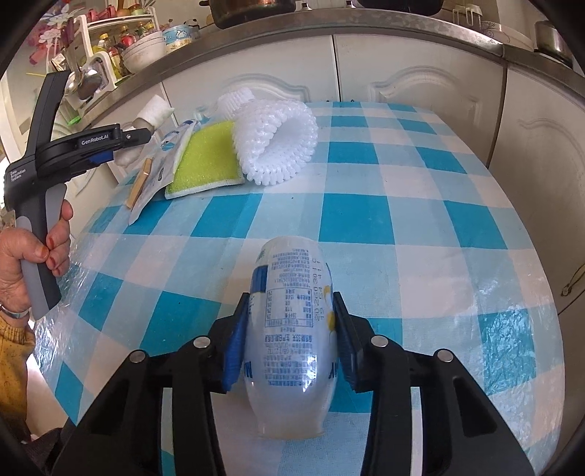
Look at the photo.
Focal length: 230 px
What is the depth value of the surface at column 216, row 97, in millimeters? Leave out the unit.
420
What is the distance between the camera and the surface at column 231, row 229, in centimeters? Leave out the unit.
18.4
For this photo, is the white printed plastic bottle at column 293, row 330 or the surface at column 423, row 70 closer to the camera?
white printed plastic bottle at column 293, row 330
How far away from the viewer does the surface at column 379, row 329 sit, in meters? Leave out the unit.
0.115
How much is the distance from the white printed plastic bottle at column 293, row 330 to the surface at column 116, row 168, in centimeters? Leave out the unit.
88.2
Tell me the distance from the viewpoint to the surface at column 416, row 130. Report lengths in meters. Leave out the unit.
0.277
